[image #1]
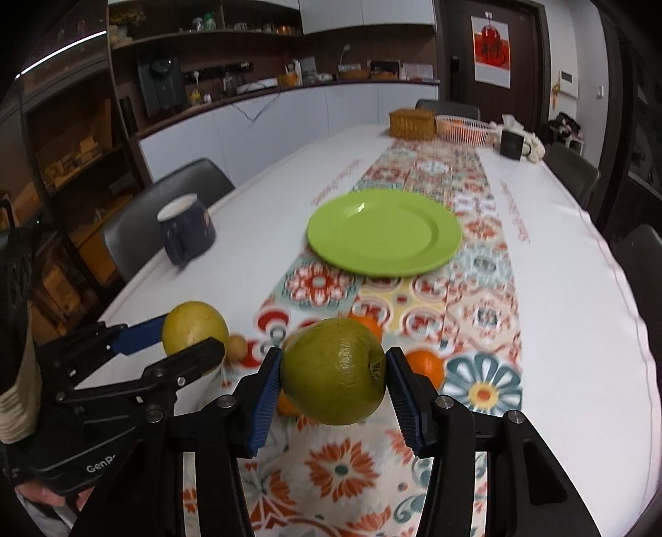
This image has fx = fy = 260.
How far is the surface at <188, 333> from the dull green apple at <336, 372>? 9.7 centimeters
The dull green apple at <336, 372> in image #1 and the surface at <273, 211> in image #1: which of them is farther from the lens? the surface at <273, 211> in image #1
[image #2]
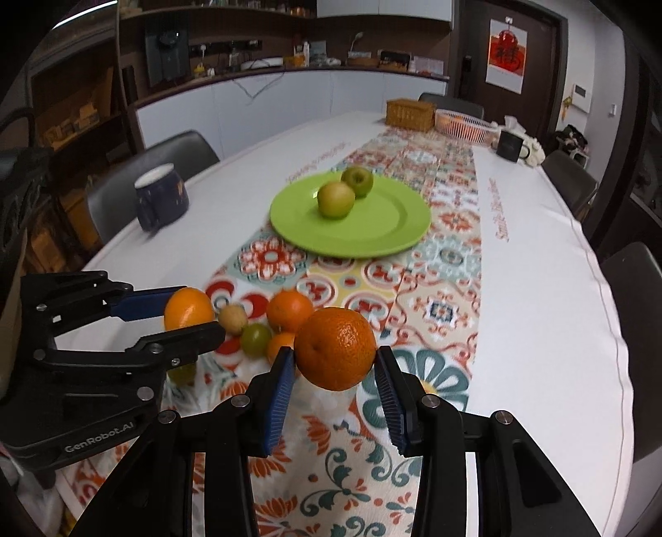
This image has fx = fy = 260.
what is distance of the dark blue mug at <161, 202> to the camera 32.2 centimeters
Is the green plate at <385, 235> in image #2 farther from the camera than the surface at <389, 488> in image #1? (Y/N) Y
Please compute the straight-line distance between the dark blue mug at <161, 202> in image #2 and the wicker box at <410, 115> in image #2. 80.0 centimeters
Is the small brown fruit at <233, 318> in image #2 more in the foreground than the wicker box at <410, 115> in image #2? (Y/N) Y
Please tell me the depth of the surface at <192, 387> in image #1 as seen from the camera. 21.6 centimeters
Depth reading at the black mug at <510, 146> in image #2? 59.4 centimeters
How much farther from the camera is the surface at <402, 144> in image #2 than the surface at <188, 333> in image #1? 47.9 centimeters
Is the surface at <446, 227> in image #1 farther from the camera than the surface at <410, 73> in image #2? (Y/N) N
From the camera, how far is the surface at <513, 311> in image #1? 24.0 centimeters
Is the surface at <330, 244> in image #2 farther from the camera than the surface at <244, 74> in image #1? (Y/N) N
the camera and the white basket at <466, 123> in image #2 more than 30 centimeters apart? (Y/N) Y
